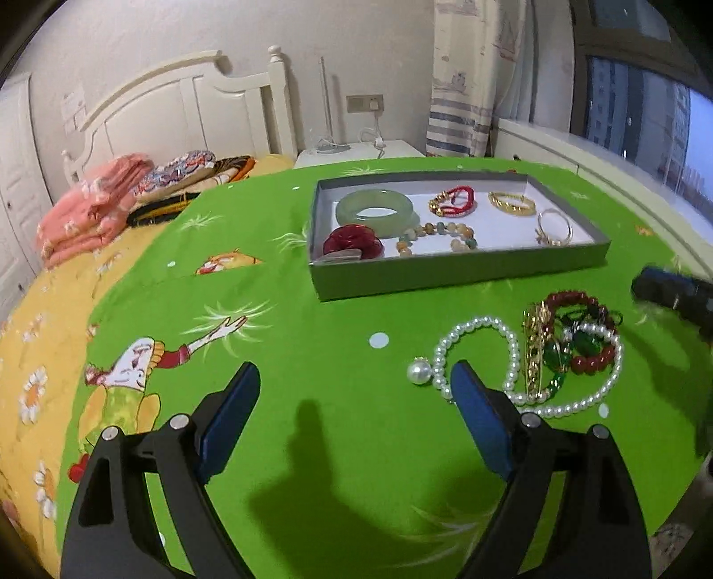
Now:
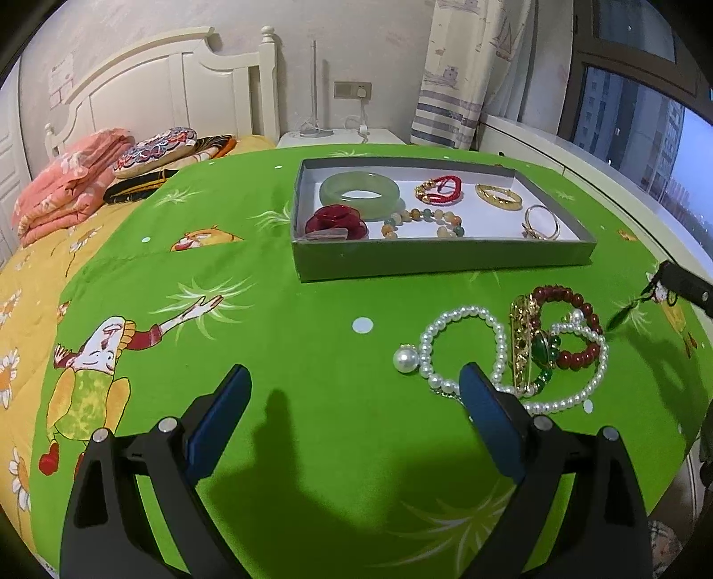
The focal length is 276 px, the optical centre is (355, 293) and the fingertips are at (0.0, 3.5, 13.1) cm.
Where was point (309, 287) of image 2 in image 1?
[327, 306]
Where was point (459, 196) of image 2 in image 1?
[472, 206]
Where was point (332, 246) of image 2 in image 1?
[347, 266]
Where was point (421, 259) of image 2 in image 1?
[434, 273]
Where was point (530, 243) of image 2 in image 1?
[541, 249]
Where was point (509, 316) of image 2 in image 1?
[521, 324]
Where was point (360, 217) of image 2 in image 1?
[375, 235]
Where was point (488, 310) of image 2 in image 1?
[501, 319]
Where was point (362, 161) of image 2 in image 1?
[376, 178]
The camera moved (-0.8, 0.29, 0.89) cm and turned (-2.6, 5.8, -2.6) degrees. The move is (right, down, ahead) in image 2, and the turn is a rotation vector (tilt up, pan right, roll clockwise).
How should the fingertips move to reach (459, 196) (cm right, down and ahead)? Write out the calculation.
In image 1: (472, 206)
Lens distortion: too large to triangulate
Depth ≈ 27.2 cm
Right of the camera ≈ 11.3 cm
Down from the camera ≈ -10.6 cm
Offset = (right, down, depth) − fingertips = (11.3, -10.6, 27.2) − (0.0, 3.5, 13.1) = (11.3, -14.1, 14.1) cm
If I closed now, would that point be between the fingertips? no
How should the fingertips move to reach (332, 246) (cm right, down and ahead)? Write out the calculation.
In image 1: (347, 266)
Lens distortion: small
Without the rotation = (347, 266) rotated by (2.6, -5.8, 2.6) degrees = (320, 252)
Disparity in x = 320 − 332 = -12 px
Pixels from centre = 320 − 355 = -35 px
Depth = (focal length × move right − pixels from centre × move ahead) ÷ disparity = (276 × (-0.8) − (-35) × 0.89) ÷ (-12) = (-220.8 − (-31.15)) ÷ (-12) = -189.65 ÷ (-12) = 15.8 cm
Right of the camera = (x − centre x) × depth ÷ focal length = (332 − 355) × 15.8 ÷ 276 = -1.3 cm
Down from the camera = (y − centre y) × depth ÷ focal length = (246 − 293) × 15.8 ÷ 276 = -2.7 cm
Offset = (right, down, depth) − fingertips = (-1.3, -2.7, 15.8) − (0.0, 3.5, 13.1) = (-1.3, -6.2, 2.7) cm
If I closed now, would that point be between the fingertips? no
